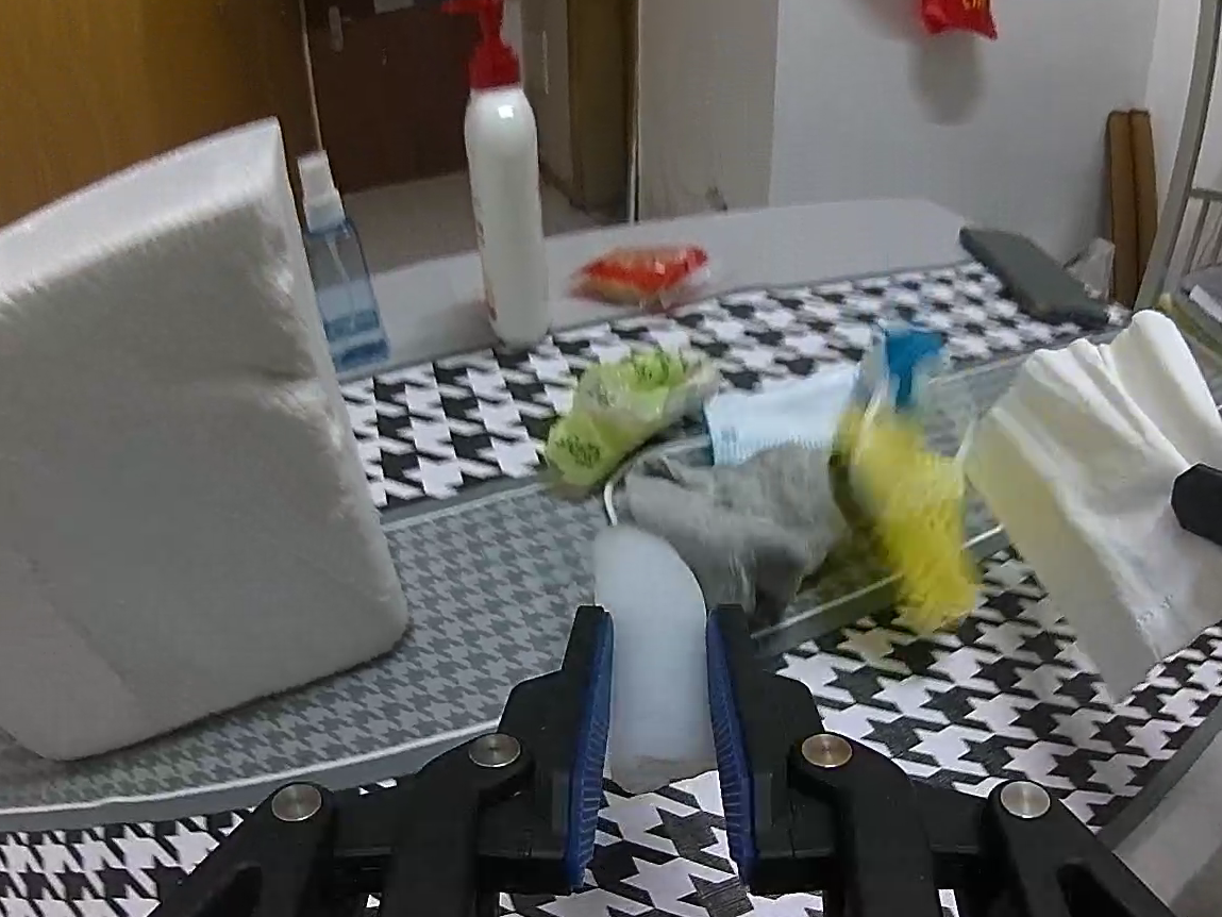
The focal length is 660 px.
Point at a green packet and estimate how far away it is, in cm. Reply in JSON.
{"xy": [621, 410], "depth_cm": 26.4}
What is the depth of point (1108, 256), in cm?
174.9
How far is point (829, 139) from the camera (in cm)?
133.9
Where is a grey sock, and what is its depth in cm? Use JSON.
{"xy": [735, 516], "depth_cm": 22.3}
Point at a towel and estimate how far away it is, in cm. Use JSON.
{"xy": [1100, 483], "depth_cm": 16.7}
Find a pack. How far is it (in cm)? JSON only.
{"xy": [97, 438], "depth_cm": 11.5}
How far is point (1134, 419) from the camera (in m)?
0.166
